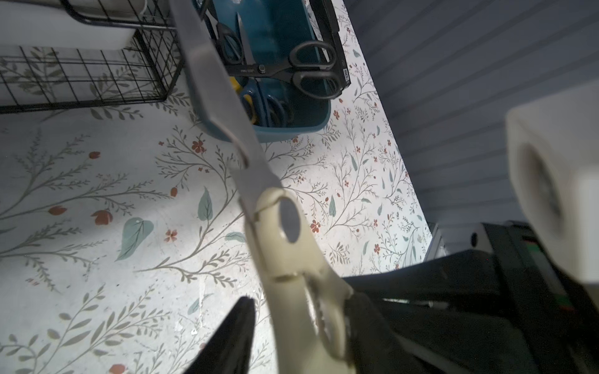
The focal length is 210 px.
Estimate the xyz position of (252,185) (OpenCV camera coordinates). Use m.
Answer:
(-0.015, 0.000, 0.069)

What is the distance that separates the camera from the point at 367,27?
56.1cm

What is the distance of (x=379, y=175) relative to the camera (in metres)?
0.461

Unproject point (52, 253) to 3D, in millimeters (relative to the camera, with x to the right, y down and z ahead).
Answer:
(-169, 43, 144)

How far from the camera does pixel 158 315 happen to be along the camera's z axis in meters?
0.174

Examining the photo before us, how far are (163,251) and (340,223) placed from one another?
247 mm

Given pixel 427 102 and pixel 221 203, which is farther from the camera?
pixel 427 102

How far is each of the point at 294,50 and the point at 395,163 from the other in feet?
1.246

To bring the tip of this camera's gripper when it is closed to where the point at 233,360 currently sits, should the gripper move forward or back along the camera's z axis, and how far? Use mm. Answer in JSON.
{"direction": "back", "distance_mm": 27}

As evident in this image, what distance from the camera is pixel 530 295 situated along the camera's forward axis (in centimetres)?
7.9

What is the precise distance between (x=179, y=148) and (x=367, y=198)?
32.9 cm

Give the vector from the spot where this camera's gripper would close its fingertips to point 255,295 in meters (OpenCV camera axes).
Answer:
(-0.048, 0.062, 0.135)

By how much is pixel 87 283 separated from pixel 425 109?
0.669 meters

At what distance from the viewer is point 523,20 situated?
39.3 centimetres

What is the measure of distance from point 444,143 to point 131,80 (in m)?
0.635

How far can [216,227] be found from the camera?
0.715 ft

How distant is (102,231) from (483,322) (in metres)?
0.236

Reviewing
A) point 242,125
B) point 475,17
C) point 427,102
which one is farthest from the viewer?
point 427,102

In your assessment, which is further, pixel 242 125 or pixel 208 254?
pixel 208 254

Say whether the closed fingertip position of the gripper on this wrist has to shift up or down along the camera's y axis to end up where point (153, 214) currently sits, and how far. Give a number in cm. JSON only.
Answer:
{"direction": "up", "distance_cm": 2.7}

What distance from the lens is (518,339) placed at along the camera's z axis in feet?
0.234

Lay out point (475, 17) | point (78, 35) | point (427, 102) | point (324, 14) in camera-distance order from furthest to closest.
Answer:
point (427, 102)
point (475, 17)
point (324, 14)
point (78, 35)

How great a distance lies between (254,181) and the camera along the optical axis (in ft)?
0.230

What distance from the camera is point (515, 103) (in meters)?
0.438

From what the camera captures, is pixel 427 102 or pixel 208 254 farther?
pixel 427 102

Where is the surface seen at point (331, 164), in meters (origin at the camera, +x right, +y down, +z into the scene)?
(0.055, -0.036, 0.361)

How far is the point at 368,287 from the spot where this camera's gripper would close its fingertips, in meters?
0.038
